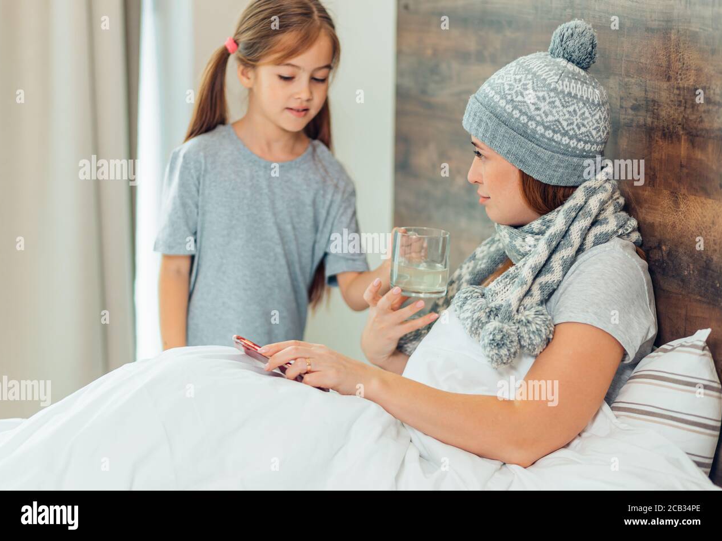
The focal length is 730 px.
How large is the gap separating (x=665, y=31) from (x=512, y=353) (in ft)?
2.09

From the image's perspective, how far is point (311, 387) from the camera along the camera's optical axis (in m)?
1.15

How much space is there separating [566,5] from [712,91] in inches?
21.1

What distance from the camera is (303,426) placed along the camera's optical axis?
106cm

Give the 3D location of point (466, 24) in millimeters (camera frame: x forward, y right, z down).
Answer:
(2057, 298, -694)

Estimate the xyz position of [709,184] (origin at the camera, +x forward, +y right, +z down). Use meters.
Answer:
(1.20, 0.57, -0.14)

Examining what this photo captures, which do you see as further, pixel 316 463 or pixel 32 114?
pixel 32 114

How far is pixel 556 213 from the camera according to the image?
1.30 meters

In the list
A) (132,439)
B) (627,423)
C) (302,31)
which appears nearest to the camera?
(132,439)

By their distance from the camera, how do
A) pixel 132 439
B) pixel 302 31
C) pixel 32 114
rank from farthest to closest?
pixel 32 114, pixel 302 31, pixel 132 439

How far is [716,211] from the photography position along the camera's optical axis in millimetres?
1189

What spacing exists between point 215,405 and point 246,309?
0.90m

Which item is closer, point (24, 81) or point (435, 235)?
point (435, 235)

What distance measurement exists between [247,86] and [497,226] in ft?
2.77

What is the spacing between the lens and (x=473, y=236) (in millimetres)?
2070

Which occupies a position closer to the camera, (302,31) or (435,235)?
(435,235)

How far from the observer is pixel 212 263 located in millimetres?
1945

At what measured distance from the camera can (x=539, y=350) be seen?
3.84 feet

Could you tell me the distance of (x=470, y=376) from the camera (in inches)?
50.4

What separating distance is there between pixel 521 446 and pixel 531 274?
29 centimetres

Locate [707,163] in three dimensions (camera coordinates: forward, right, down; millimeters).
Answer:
(1204, 571, -176)

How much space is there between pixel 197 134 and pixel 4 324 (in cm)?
83

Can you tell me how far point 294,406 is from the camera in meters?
1.08
